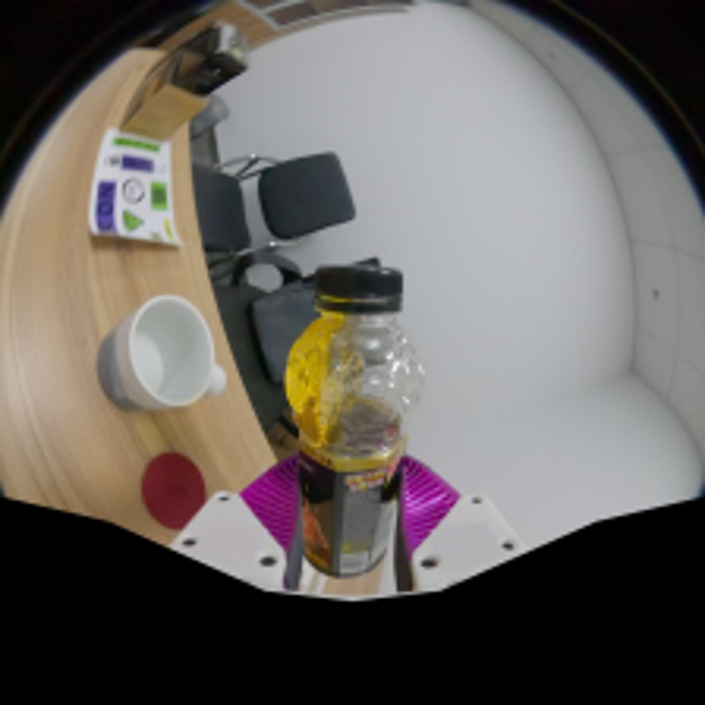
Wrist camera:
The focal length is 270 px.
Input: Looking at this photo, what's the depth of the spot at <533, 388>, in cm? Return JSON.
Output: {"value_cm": 137.7}
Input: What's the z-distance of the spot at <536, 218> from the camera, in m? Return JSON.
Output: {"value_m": 1.086}
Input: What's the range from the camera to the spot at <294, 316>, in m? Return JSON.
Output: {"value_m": 0.907}
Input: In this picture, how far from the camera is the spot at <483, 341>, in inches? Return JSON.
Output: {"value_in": 53.8}
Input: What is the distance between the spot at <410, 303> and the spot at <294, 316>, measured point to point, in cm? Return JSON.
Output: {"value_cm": 70.0}
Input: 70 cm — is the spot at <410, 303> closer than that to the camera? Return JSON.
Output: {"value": false}
